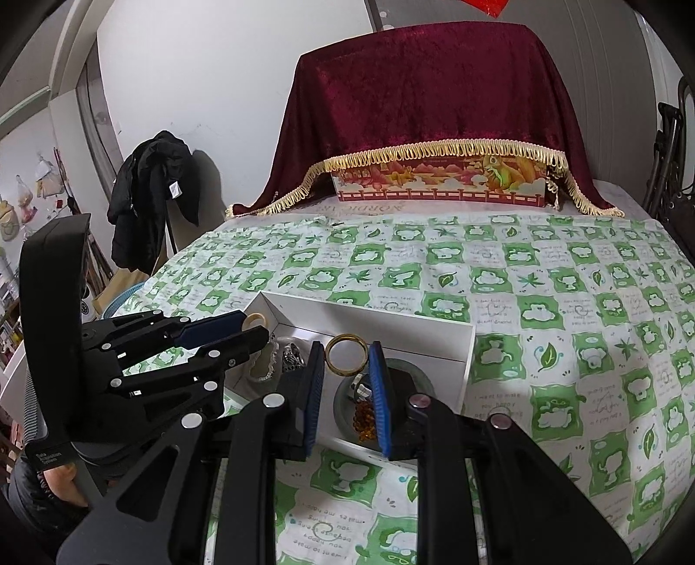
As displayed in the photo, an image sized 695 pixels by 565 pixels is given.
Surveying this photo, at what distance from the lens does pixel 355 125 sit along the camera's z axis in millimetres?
394

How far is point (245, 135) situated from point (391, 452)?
3.136 ft

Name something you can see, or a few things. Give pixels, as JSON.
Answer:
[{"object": "gold bangle", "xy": [346, 353]}]

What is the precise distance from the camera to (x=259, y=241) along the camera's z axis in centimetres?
43.8

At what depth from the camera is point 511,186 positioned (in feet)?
1.159

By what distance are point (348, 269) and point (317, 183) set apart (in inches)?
12.17

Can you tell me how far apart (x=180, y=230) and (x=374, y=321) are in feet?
3.670

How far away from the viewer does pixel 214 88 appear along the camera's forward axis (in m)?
0.669

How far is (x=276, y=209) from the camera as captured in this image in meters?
0.555

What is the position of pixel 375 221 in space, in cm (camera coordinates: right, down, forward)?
(4.7, -9.6, 39.4)

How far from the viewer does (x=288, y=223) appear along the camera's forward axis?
1.538ft

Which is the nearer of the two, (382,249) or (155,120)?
(382,249)

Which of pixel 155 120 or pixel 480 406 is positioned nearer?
pixel 480 406

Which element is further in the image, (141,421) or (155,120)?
(155,120)

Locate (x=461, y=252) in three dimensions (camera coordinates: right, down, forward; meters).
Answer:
(0.135, -0.037, 0.286)

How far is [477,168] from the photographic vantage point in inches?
14.30

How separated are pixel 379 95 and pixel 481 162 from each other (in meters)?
0.195

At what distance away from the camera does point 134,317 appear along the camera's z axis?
0.149 metres
